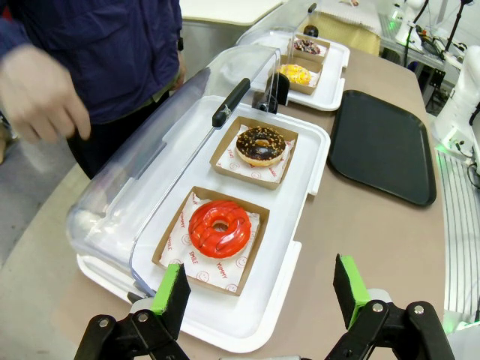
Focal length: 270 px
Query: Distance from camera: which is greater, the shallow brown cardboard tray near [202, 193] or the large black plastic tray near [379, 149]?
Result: The large black plastic tray, by depth.
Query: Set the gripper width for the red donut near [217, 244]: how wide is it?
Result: Somewhere near 3.5 inches.
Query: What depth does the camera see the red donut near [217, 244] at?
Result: Approximately 14.4 inches.
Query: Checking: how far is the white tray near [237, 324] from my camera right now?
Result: It's roughly 13.0 inches from the lens.
